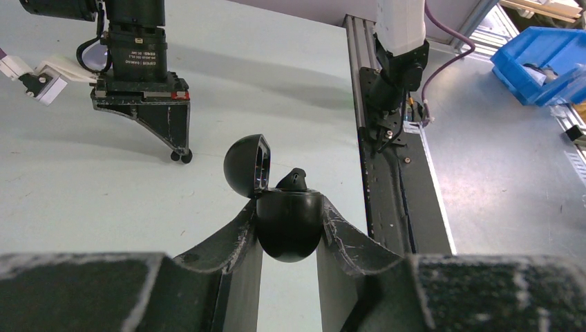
What's the z-distance of the black rail located at (387, 173) from the camera? -> around 479 millimeters
which of the round black charging case located at (289, 229) and the spot at pixel (308, 166) does the camera see from farther away -> the spot at pixel (308, 166)
What's the distance to the spot at pixel (240, 268) from the camera position? -> around 71 millimeters
